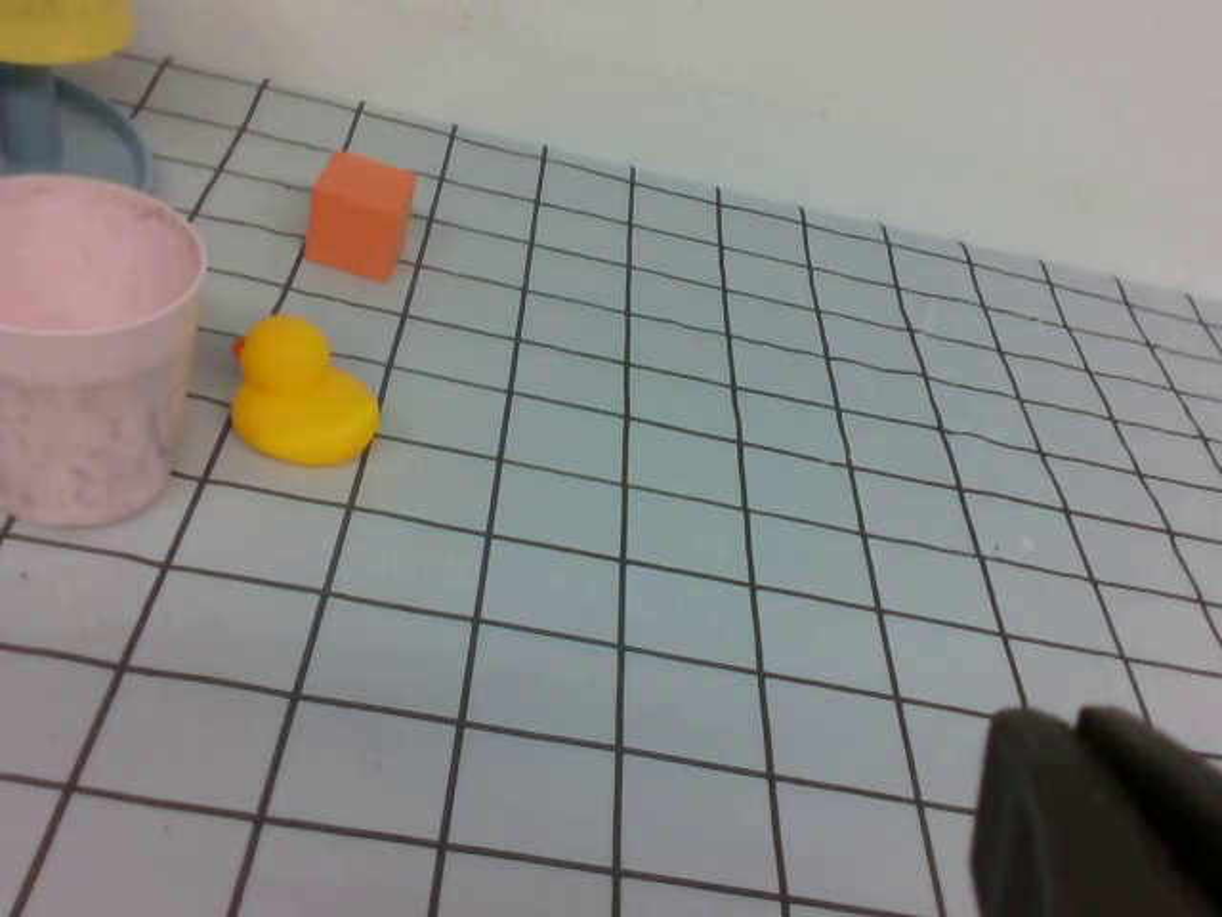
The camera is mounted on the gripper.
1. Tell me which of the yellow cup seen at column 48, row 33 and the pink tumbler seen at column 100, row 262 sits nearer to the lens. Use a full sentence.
In the depth comparison of the yellow cup seen at column 48, row 33 and the pink tumbler seen at column 100, row 262, the closer one is the pink tumbler.
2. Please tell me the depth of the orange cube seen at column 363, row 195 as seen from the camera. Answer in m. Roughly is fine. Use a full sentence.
From the viewpoint of this photo, the orange cube seen at column 363, row 195 is 0.42 metres away.
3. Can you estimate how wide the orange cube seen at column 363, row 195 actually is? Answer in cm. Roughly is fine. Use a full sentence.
The orange cube seen at column 363, row 195 is roughly 3 centimetres across.
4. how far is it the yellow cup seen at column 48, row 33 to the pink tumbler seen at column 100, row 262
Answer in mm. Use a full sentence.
The Euclidean distance from the yellow cup seen at column 48, row 33 to the pink tumbler seen at column 100, row 262 measures 112 millimetres.
